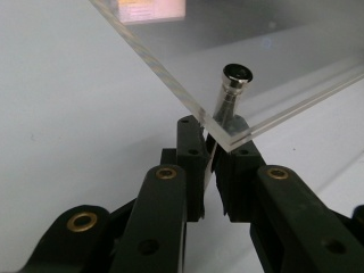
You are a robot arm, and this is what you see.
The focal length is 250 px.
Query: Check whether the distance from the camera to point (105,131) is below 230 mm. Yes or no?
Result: yes
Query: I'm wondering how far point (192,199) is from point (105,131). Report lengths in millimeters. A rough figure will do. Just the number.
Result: 65
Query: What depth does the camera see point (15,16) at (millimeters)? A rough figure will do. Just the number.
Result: 145
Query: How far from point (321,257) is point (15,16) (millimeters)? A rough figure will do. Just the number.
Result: 183
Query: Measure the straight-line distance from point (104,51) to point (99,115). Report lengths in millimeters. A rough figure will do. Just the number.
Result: 46
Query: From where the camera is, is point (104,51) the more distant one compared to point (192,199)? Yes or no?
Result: yes
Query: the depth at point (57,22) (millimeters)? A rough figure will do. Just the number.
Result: 151
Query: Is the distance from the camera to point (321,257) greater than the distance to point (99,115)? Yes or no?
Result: no
